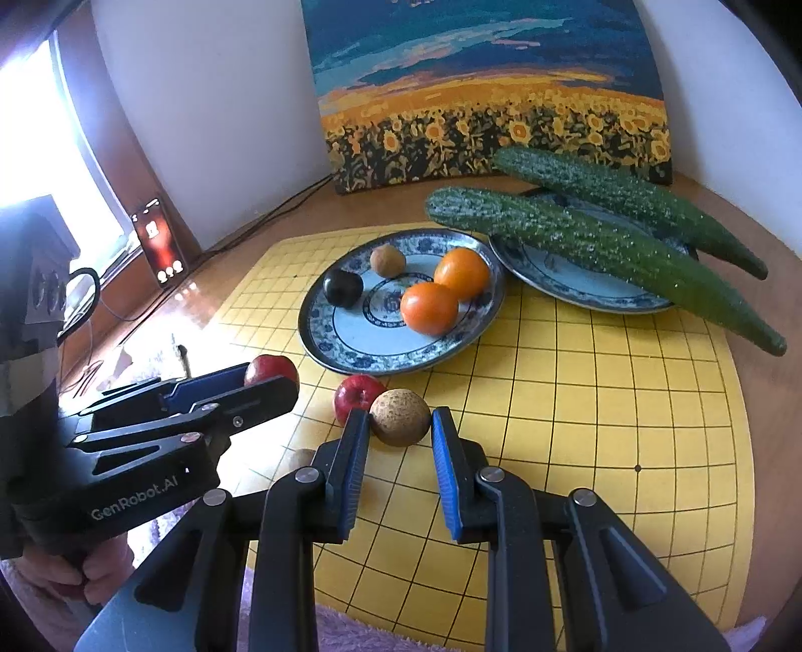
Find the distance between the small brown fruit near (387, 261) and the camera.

22.2 cm.

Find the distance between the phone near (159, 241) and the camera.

40.0 cm.

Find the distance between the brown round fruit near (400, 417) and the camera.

11.4 cm.

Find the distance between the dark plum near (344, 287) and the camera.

21.3 cm.

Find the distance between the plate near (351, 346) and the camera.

20.0 cm.

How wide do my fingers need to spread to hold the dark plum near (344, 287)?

3.0 cm.

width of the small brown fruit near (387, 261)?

2.8 cm.

